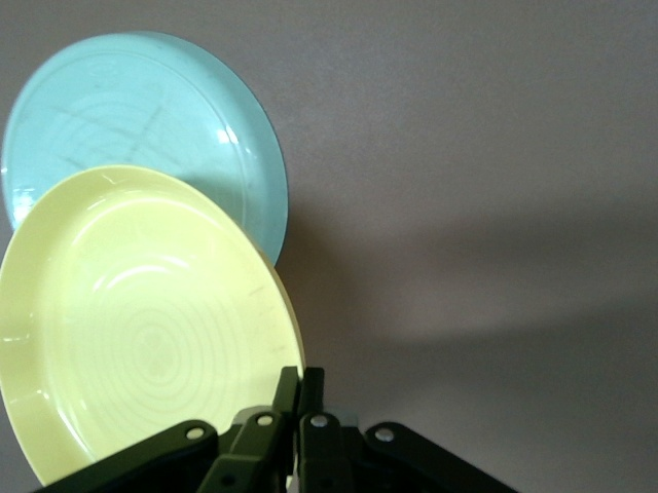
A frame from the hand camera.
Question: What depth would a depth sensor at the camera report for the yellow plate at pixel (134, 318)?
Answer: The depth is 19.0 cm.

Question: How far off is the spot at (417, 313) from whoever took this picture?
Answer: Roughly 21.6 cm from the viewpoint.

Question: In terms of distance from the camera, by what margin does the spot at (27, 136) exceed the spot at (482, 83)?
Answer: By about 4.5 cm.

